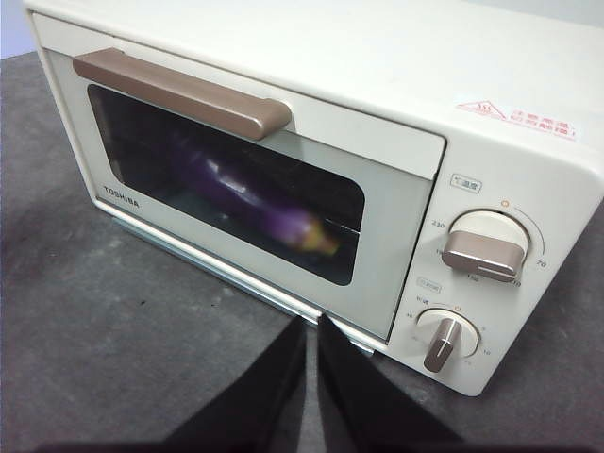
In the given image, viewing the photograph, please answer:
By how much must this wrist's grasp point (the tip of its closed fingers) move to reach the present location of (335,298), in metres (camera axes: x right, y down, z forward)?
(0.017, 0.022, 0.175)

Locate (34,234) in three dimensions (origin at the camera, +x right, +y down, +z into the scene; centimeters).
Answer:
(-26.2, 0.9, 40.7)

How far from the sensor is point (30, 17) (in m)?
0.283

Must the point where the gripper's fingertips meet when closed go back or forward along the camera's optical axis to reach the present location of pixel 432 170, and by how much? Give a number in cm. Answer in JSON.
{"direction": "forward", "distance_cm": 7.6}

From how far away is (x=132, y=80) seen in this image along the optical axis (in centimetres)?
23.2

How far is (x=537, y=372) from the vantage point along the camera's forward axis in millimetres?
326

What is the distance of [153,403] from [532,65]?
0.319m

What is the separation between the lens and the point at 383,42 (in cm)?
25.8

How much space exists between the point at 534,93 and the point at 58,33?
0.950 ft

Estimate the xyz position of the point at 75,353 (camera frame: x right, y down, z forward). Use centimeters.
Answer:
(-17.3, 9.5, 31.6)

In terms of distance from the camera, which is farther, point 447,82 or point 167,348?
point 167,348

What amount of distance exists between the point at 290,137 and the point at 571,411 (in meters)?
0.278

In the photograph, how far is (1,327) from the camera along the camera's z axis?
0.330m

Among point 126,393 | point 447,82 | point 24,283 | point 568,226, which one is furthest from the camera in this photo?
point 24,283

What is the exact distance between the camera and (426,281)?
24.0 centimetres

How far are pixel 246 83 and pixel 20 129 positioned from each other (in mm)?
469

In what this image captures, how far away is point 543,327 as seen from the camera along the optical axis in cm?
35.9

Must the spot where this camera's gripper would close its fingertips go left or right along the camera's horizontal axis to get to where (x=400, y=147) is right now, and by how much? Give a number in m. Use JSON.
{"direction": "right", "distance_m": 0.042}

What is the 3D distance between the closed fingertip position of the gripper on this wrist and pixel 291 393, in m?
0.037

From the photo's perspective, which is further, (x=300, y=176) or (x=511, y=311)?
(x=300, y=176)

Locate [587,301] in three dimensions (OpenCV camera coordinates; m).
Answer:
(0.249, 0.069, 0.383)

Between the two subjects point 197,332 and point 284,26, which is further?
point 197,332

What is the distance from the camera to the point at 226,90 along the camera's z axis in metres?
0.227

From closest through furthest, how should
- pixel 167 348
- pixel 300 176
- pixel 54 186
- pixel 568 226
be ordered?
pixel 568 226 → pixel 300 176 → pixel 167 348 → pixel 54 186

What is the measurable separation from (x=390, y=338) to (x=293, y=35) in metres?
0.204

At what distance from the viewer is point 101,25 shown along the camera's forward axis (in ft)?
0.843

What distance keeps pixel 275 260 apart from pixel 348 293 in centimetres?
6.1
